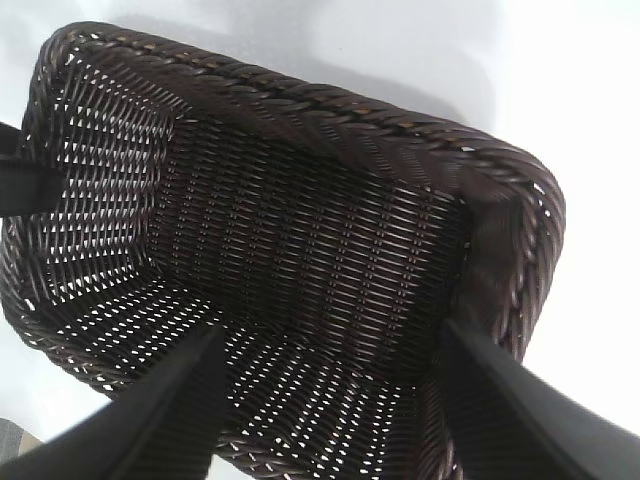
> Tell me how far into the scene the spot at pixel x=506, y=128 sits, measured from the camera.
319 millimetres
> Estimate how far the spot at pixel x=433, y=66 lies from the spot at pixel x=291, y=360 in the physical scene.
210 millimetres
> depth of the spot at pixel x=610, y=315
303 millimetres
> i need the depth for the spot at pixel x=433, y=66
330 millimetres
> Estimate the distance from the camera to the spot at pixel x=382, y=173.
320 millimetres
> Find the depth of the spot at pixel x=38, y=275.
308 millimetres
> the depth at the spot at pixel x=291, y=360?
330 millimetres
